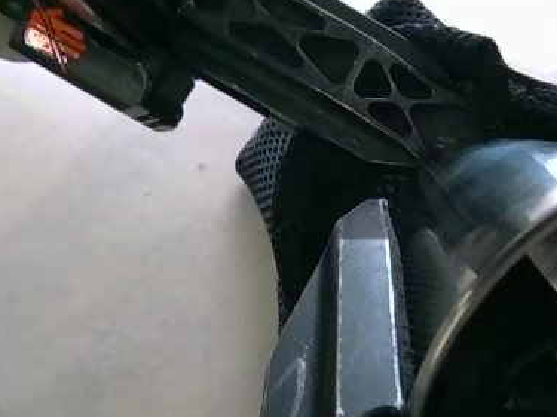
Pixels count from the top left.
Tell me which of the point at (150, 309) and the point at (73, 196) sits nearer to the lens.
the point at (150, 309)
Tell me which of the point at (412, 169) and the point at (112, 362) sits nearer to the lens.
the point at (412, 169)
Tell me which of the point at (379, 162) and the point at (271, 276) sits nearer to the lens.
the point at (379, 162)
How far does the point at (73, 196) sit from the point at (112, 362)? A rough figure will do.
12 centimeters
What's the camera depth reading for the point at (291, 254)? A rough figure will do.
14 centimeters
